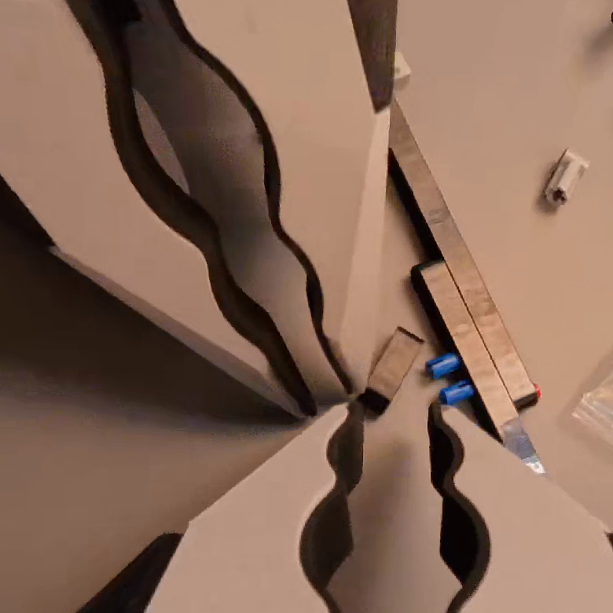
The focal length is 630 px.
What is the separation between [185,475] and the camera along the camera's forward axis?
5.94 inches

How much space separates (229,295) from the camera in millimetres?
138

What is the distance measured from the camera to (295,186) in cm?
12.3

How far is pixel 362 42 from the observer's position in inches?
4.47

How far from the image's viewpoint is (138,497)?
148 mm

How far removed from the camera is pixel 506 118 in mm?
204

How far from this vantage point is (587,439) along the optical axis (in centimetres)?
16.5

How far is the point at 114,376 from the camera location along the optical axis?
0.523ft

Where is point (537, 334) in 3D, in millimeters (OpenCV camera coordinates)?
(66, 9, 176)

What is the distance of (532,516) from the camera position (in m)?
0.09
